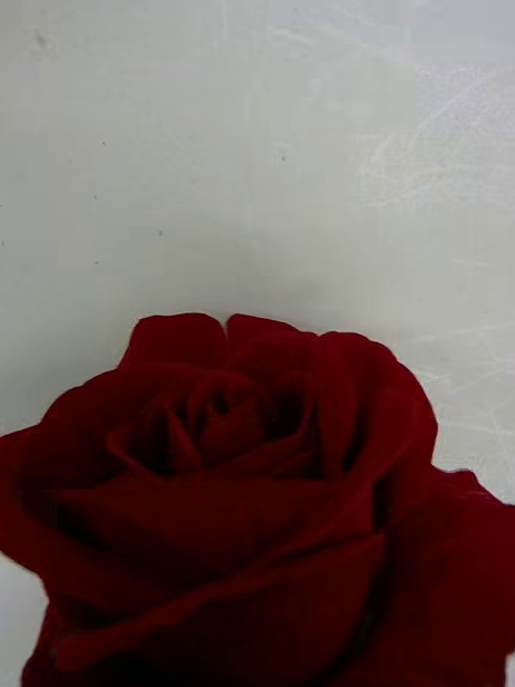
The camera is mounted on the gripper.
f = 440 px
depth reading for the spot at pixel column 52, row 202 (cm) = 10
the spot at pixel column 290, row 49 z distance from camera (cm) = 9
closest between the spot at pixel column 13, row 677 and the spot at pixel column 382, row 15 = spot at pixel column 382, row 15
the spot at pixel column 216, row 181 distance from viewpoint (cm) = 10
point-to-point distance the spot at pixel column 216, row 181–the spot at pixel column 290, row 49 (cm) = 3
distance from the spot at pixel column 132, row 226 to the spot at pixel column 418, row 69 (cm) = 7
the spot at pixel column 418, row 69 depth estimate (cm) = 9
